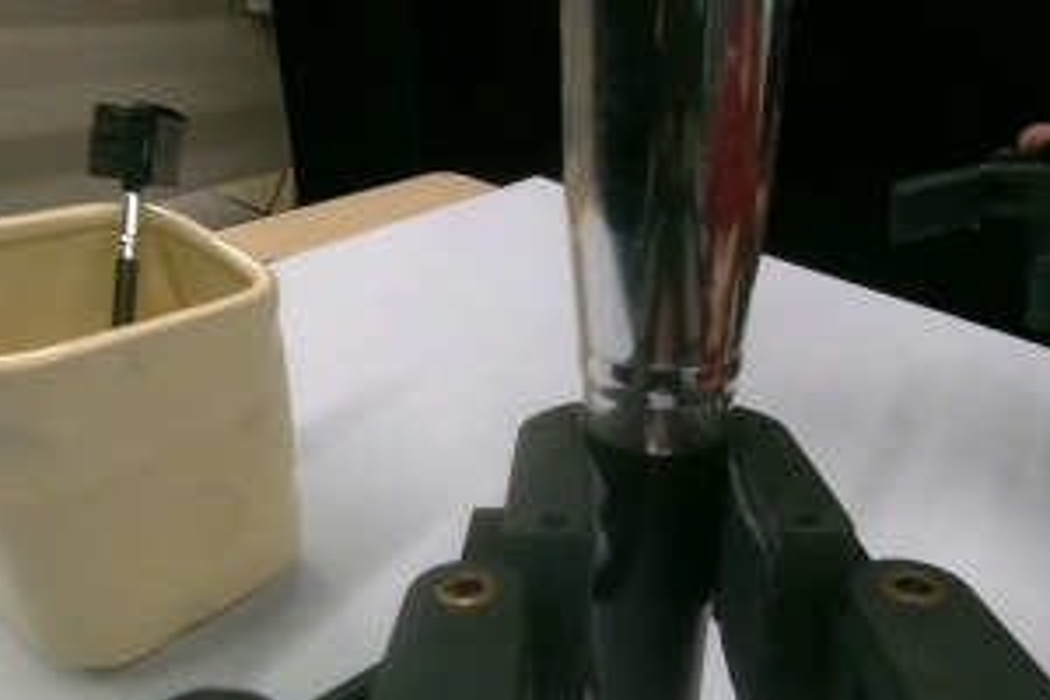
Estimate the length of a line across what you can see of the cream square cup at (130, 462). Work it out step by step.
Physical size ≈ 12.8 cm
Endpoints: (30, 213), (195, 622)
Size in the image = √((195 − 30)² + (622 − 213)²) = 441 px
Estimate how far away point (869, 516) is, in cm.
33.1
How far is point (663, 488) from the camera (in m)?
0.078
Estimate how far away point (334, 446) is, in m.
0.321
